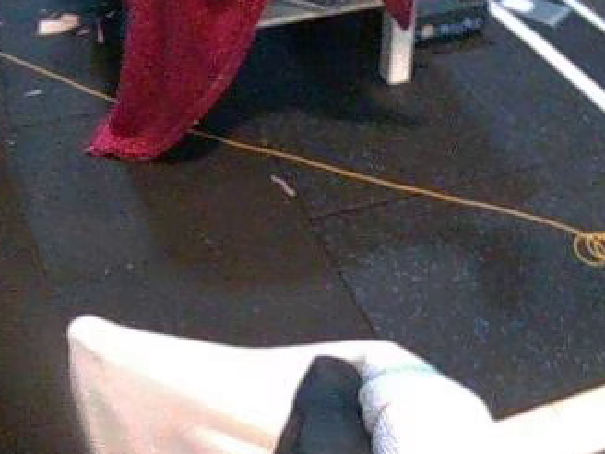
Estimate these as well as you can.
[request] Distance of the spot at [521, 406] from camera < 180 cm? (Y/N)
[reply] Y
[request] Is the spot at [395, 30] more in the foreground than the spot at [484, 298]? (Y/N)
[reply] N
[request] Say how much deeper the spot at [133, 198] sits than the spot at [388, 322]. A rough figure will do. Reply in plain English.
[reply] Roughly 18 cm farther from the camera.
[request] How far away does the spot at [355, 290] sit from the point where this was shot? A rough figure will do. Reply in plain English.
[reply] About 110 cm.
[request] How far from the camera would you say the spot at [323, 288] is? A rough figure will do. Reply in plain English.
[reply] The depth is 110 cm.
